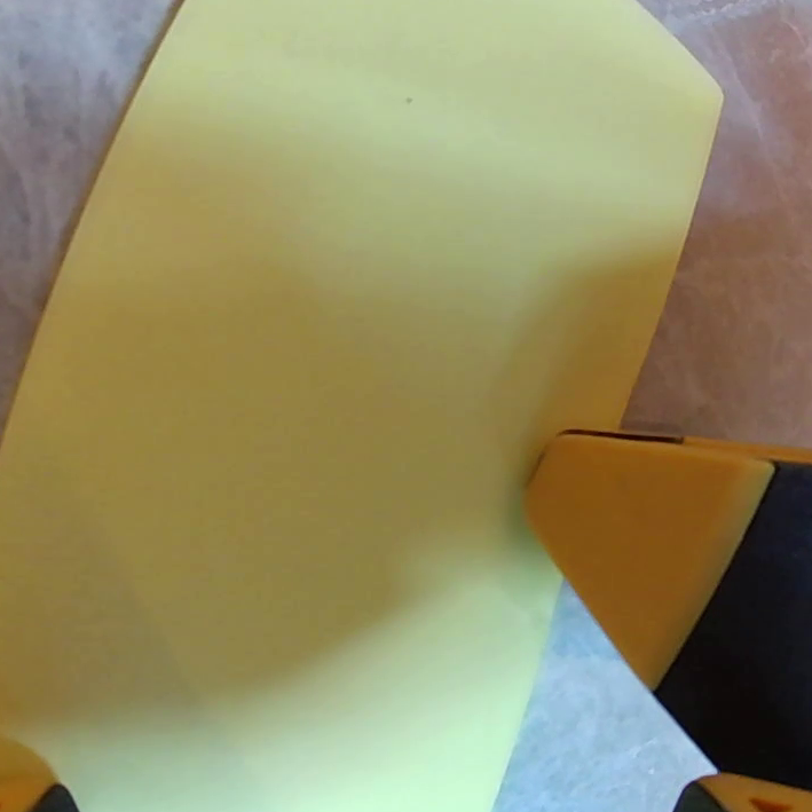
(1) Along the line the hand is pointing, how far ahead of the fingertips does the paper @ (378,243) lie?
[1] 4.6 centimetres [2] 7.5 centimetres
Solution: 1
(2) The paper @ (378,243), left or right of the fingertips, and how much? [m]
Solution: right: 0.011 metres
